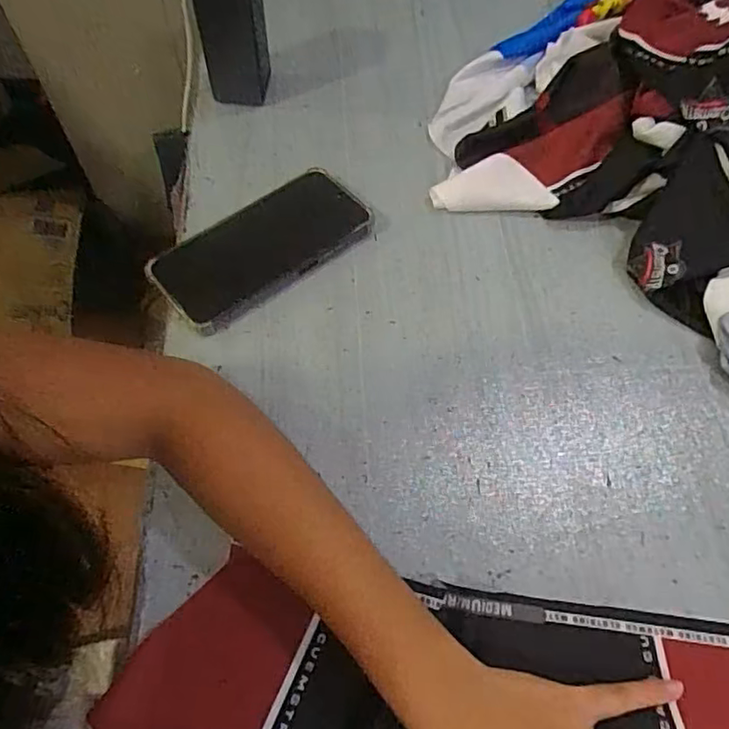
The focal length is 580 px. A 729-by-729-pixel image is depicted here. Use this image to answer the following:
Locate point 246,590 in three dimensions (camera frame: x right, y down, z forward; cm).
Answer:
(-6.9, 13.2, 34.1)

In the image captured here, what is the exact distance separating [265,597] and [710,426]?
31.5 cm

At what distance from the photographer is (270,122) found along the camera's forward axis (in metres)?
0.55

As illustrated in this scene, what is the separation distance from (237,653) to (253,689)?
0.02 meters

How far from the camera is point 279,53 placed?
23.80 inches

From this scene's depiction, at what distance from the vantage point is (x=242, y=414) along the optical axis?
338 mm

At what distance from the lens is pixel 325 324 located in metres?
0.44

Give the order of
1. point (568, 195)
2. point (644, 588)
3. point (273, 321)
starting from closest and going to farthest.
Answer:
1. point (644, 588)
2. point (273, 321)
3. point (568, 195)

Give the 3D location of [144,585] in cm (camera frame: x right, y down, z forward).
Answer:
(-12.9, 13.0, 34.1)

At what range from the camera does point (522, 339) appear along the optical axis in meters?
0.43

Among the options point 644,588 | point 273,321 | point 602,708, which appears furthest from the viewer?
point 273,321

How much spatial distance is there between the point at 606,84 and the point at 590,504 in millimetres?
347

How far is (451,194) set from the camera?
48.9cm

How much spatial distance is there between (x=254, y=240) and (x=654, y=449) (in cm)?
32.7

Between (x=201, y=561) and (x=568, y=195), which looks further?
(x=568, y=195)

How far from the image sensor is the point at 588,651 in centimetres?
32.7

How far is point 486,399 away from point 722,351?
170 mm

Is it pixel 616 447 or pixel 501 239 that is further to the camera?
pixel 501 239

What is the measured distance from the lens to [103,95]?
1189mm

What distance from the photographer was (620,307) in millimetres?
448

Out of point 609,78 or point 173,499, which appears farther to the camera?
point 609,78

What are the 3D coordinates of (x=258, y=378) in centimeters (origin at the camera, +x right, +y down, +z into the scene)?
(-7.5, 1.0, 41.6)

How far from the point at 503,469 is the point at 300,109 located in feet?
1.32
